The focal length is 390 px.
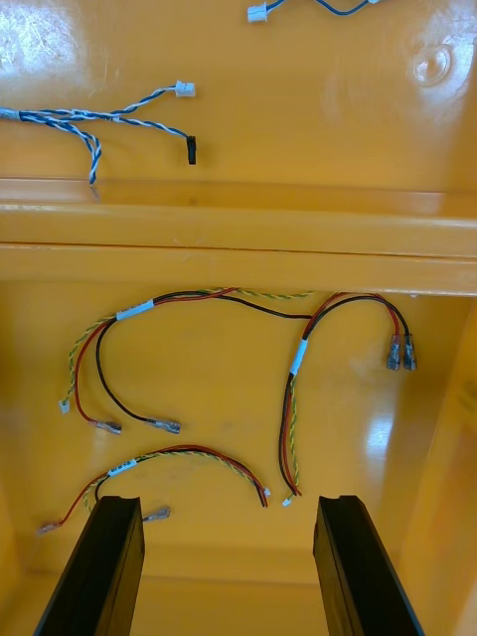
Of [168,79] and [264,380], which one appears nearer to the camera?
[168,79]

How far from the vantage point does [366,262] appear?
0.491ft

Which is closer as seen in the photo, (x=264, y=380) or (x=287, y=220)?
(x=287, y=220)

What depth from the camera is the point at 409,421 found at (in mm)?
253

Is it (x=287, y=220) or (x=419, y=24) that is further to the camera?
(x=419, y=24)

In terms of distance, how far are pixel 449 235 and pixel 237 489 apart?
216 mm

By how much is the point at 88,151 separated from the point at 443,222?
0.541ft

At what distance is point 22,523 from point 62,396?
5.02 inches

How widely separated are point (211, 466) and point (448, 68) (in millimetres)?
261

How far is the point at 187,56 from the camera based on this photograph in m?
0.178

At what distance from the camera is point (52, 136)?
0.192m

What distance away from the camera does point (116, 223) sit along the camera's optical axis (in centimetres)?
14.6

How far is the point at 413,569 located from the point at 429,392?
14.7 centimetres

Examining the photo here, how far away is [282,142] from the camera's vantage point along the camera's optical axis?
0.191 m

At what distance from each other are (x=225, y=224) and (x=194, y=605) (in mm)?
304

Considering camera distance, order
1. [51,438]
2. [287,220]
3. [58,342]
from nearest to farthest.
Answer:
[287,220], [58,342], [51,438]

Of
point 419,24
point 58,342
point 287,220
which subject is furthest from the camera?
point 58,342

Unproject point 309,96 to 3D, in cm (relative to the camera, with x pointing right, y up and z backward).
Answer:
(3.7, 10.4, -18.3)

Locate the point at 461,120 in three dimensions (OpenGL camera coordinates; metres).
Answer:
(0.111, 0.095, -0.186)

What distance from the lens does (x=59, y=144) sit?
194mm

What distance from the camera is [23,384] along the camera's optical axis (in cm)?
24.8

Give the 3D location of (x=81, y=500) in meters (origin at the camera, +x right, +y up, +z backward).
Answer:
(-0.108, -0.133, -0.284)

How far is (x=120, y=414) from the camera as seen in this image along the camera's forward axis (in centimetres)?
25.4
